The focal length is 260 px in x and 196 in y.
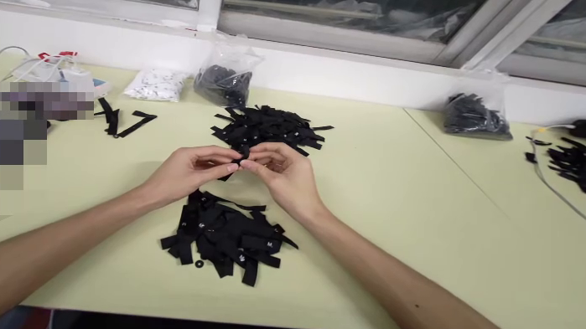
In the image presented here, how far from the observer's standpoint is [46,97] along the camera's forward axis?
0.42 m

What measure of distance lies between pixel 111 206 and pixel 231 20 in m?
0.60

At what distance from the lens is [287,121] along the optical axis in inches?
21.43

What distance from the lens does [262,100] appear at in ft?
2.03

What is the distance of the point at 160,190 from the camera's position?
318 millimetres

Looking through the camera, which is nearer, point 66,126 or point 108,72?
point 66,126

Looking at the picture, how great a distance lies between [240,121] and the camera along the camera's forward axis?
0.52 meters

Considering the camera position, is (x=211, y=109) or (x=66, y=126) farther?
(x=211, y=109)

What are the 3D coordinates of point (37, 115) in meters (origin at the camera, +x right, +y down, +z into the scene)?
(-0.520, -0.117, 0.434)

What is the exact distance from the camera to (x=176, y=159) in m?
0.33

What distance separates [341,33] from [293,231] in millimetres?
621

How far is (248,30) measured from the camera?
1.902 feet

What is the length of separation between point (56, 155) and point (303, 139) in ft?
1.39

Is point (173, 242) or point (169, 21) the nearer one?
point (173, 242)

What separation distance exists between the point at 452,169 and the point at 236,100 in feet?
1.54

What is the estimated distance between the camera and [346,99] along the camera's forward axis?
75.6cm

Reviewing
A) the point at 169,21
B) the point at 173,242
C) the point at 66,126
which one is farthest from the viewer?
the point at 169,21

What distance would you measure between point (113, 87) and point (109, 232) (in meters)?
0.41

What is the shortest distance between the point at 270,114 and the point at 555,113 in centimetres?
82.8

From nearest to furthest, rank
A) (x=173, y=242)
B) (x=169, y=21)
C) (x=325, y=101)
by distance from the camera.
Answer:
1. (x=173, y=242)
2. (x=169, y=21)
3. (x=325, y=101)

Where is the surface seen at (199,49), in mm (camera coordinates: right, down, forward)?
(-228, -373, 562)

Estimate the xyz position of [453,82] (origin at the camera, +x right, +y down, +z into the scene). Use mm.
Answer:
(388, -269, 686)

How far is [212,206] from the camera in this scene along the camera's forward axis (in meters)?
0.39
